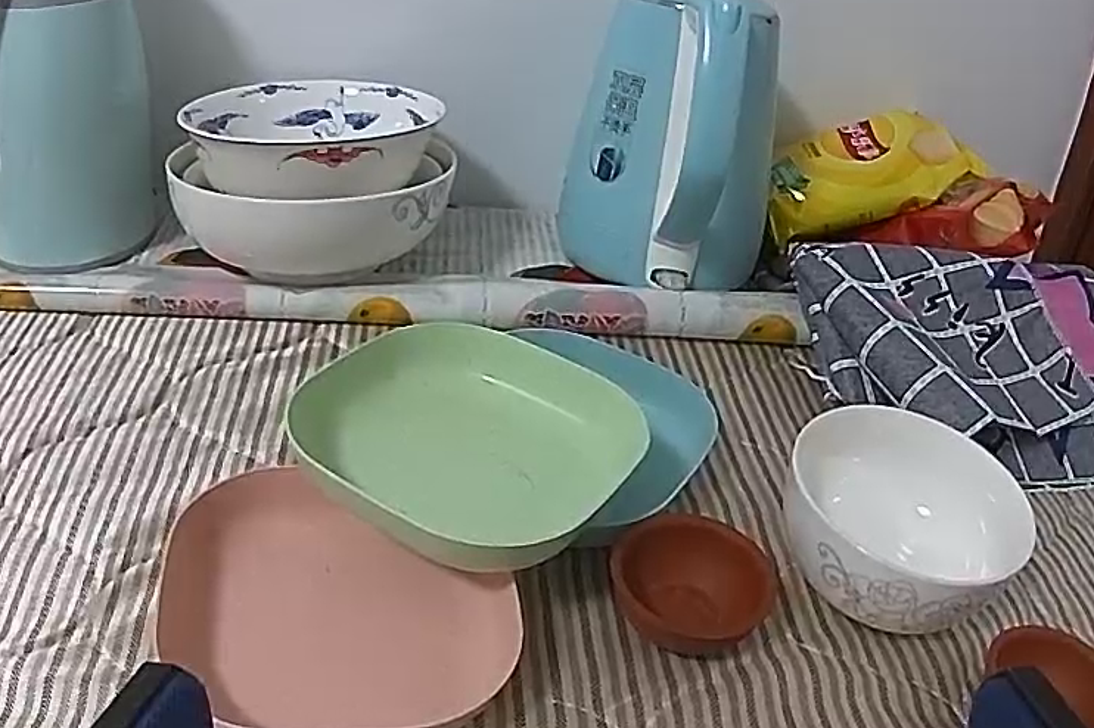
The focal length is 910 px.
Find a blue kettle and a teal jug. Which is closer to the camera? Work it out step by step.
Blue kettle: pixel (668, 171), depth ≈ 54.9 cm
Teal jug: pixel (62, 145), depth ≈ 49.3 cm
Comparison: 49.3 < 54.9
Answer: teal jug
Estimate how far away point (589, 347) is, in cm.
50.6
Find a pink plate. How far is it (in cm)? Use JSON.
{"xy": [308, 624], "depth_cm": 35.3}
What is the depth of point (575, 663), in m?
0.363
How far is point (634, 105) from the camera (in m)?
0.554
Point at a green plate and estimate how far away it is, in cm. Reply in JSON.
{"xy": [463, 436], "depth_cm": 41.3}
